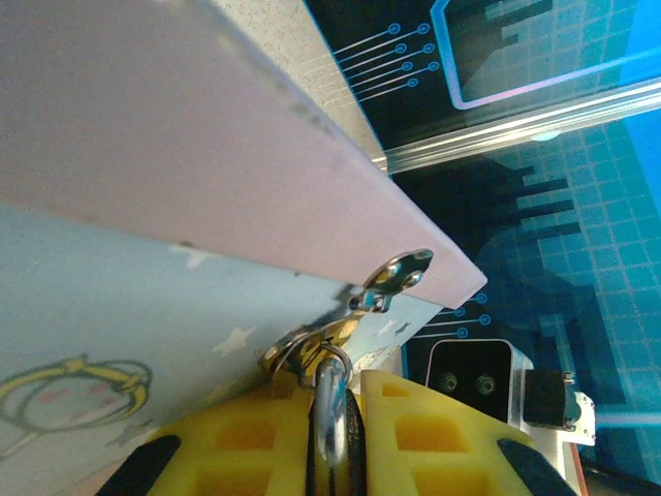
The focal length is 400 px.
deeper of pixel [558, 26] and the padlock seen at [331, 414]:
pixel [558, 26]
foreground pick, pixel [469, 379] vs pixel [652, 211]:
pixel [469, 379]
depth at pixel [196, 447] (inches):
2.4
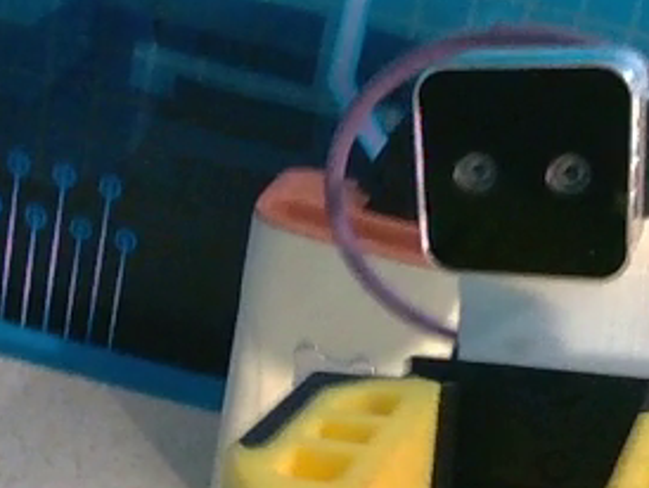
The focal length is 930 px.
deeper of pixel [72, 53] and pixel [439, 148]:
pixel [72, 53]
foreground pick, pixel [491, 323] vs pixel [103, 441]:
pixel [491, 323]
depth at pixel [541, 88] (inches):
6.7
